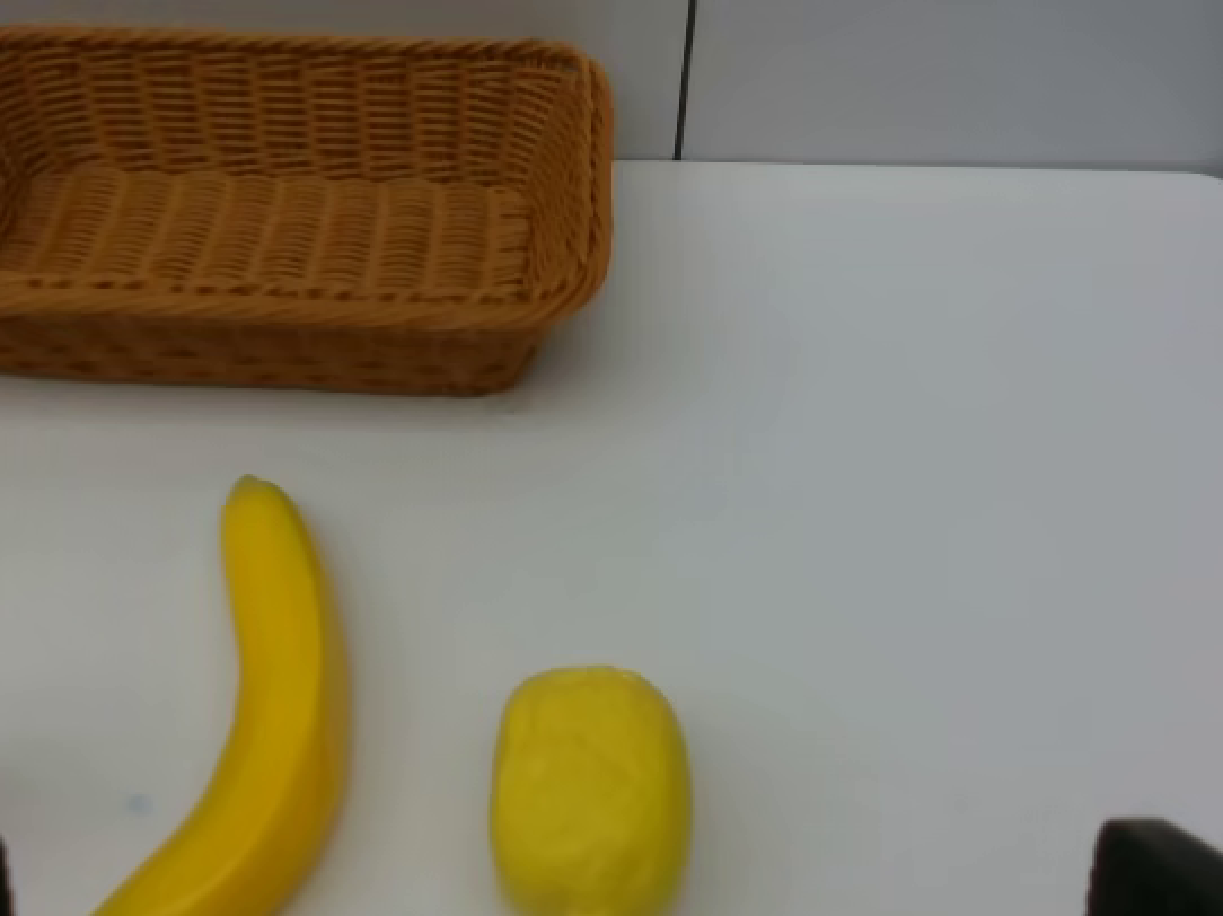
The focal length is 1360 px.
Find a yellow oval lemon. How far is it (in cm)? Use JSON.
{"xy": [592, 768], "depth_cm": 37.4}
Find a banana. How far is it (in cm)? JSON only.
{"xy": [240, 856], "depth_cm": 38.5}
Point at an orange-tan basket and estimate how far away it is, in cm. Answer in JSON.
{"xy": [91, 204], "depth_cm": 63.1}
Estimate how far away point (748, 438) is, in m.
0.539
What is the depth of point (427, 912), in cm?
40.6
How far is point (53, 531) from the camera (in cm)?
51.5
